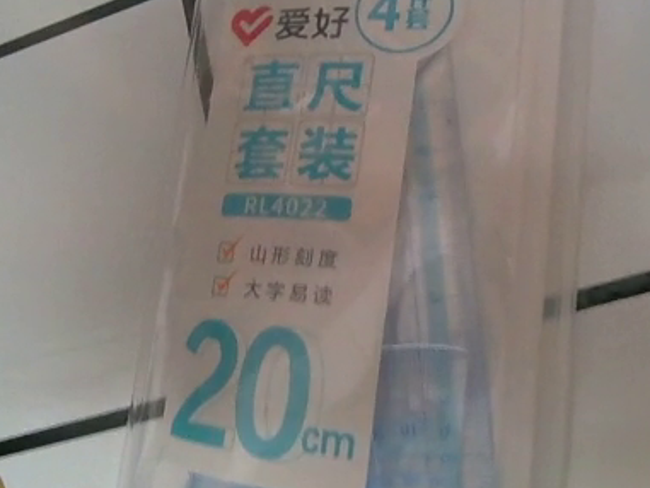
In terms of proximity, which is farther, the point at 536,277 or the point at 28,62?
the point at 28,62

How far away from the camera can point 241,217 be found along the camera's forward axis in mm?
147

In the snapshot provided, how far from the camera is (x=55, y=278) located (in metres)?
0.157

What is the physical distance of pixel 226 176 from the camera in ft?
0.492

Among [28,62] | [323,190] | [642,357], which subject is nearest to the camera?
[642,357]

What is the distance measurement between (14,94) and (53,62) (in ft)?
0.043

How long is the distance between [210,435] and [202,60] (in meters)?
0.086

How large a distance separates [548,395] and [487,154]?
0.161 feet

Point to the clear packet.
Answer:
[342, 183]

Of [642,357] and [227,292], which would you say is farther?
[227,292]

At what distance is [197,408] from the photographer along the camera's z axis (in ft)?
0.465

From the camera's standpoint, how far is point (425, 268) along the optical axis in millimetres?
135

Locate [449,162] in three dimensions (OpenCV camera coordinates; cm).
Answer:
(2.6, -1.7, 13.9)

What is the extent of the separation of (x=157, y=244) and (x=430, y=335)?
64 millimetres

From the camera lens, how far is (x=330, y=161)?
14.5cm

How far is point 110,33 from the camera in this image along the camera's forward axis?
0.168 metres

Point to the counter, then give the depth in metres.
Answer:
(0,217), 0.165 metres

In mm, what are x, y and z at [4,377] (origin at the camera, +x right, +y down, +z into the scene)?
(-75, 31, 155)

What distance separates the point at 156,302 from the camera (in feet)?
0.489
